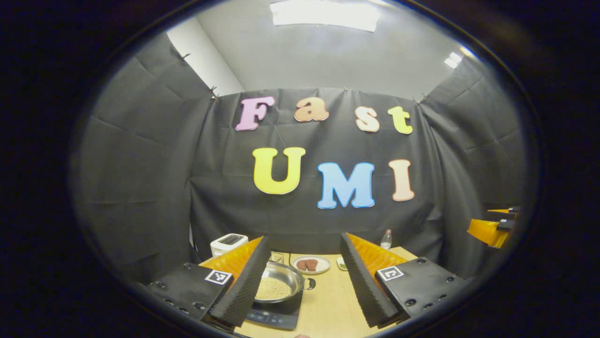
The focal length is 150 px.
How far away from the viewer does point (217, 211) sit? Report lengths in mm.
922mm
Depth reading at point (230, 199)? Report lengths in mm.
938mm
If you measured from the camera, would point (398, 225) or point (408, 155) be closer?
Point (398, 225)
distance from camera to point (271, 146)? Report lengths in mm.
1015mm
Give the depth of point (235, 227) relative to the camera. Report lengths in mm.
903mm
